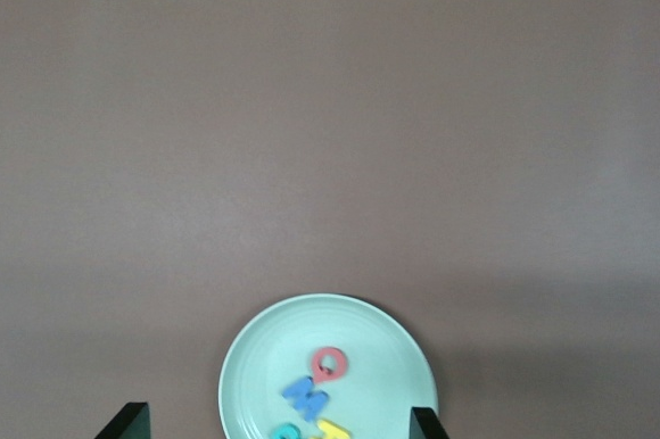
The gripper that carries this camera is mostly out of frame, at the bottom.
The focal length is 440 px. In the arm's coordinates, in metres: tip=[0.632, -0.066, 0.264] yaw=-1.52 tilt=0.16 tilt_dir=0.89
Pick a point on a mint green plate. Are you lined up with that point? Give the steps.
Mint green plate: at (387, 381)
Spot straight below the gripper: (330, 331)
Error right in the image ≈ 0.053 m
Error up in the image ≈ -0.047 m
Image right, in the arm's axes = (cos(yaw), sin(yaw)) = (cos(-1.52), sin(-1.52)) = (0.051, -0.999)
Image up, in the arm's axes = (-sin(yaw), cos(yaw)) = (0.999, 0.051)
Move = error right · image right + error up · image up = 0.053 · (0.051, -0.999) + (-0.047) · (0.999, 0.051) = (-0.044, -0.055) m
New position = tip + move = (0.632, -0.066) + (-0.044, -0.055) = (0.588, -0.121) m
Length of the move = √((-0.044)² + (-0.055)²) = 0.070 m
Lined up (within 0.02 m)? 0.070 ≥ 0.02, so no
